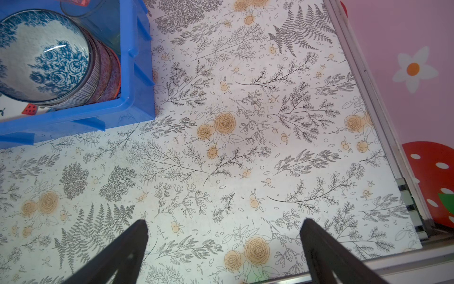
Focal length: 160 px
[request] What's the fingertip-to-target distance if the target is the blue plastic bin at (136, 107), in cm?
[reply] 21.9 cm
